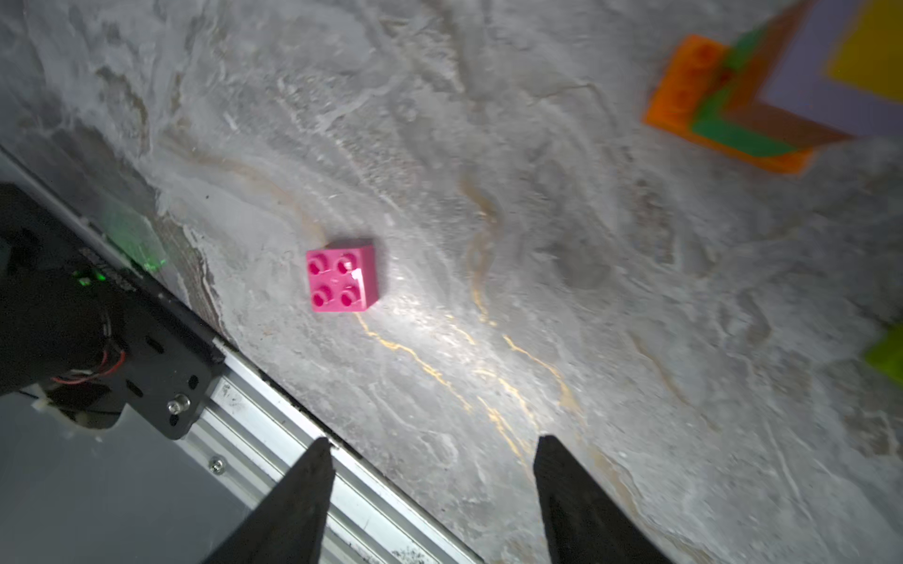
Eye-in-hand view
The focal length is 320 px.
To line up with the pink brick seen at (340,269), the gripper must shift left.
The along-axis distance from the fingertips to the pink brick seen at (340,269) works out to 0.086 m.
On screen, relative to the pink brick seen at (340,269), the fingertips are lower.
